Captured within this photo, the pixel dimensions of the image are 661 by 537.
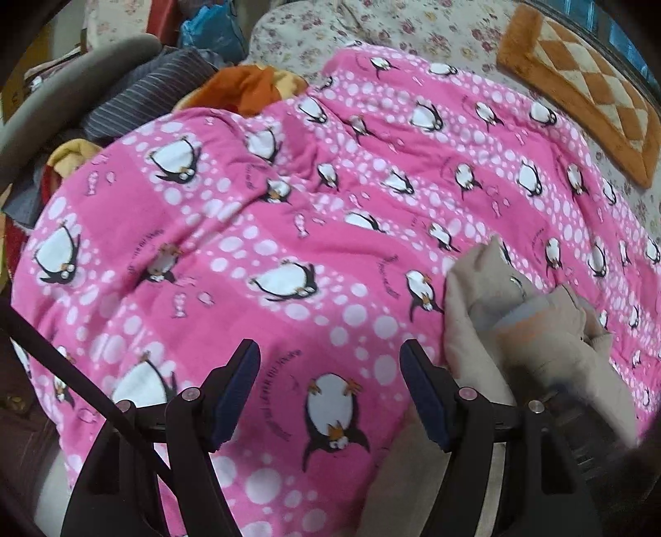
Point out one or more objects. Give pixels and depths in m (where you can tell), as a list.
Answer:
- floral sheet [372, 24]
- beige jacket [474, 330]: 0.178 m
- orange checked mat [586, 83]

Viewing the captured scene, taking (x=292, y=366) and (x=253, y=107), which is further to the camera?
(x=253, y=107)

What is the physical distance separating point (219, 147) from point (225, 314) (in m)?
0.175

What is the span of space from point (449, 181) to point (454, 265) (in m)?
0.167

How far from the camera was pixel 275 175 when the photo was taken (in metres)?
0.275

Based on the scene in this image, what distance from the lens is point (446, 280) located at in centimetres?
22.4

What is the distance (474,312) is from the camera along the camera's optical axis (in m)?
0.190

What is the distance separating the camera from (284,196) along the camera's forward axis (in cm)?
24.8

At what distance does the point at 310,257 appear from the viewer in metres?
0.223

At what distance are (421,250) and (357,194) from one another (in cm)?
13.5

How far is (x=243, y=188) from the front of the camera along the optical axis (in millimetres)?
227

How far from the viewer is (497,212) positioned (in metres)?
0.309

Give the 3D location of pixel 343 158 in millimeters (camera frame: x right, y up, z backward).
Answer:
(18, 179, -353)

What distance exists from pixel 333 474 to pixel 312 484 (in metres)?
0.013

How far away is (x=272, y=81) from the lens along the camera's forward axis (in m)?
0.292

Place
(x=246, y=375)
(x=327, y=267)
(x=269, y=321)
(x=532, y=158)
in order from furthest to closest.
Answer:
(x=532, y=158)
(x=327, y=267)
(x=269, y=321)
(x=246, y=375)

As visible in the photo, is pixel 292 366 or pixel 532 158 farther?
pixel 532 158

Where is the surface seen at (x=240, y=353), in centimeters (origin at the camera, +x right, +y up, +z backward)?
(-3.7, -3.1, -9.7)
